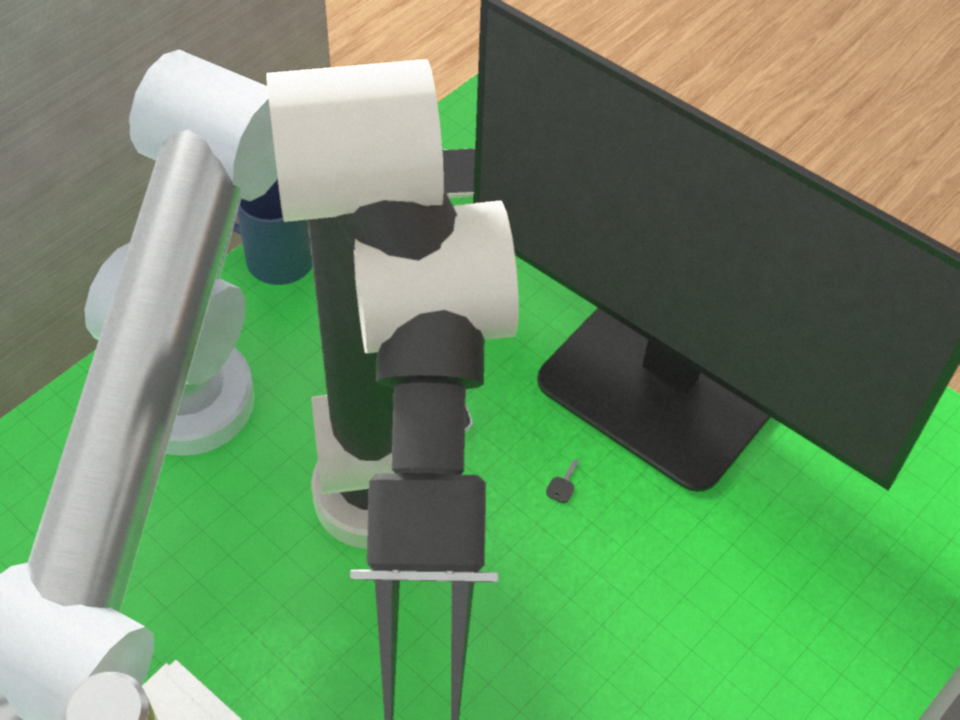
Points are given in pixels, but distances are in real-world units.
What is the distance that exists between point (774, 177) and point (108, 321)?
55.5 cm

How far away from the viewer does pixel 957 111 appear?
2828mm

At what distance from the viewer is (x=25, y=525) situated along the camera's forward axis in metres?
1.299

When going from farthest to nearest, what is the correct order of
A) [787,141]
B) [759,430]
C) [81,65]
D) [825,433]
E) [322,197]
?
[787,141], [81,65], [759,430], [825,433], [322,197]

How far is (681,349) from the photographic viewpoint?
133.4 centimetres

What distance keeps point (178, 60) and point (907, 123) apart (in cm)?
200.7

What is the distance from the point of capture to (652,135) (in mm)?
1158

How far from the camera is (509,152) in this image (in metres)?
1.307

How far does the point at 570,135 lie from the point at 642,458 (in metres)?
0.339

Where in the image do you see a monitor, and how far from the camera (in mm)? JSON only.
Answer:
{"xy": [706, 269], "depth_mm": 1228}

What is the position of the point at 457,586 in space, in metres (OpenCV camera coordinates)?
(-0.014, 0.139, 0.828)

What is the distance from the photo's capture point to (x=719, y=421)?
138.0 cm

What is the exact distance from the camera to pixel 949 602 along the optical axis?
1.280 meters

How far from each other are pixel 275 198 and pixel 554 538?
48.7 centimetres

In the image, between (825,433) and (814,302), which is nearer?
(814,302)

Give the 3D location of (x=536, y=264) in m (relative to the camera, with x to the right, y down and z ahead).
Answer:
(0.059, -0.100, 1.404)

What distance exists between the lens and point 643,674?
4.033ft

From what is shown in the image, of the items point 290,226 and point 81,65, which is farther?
point 81,65
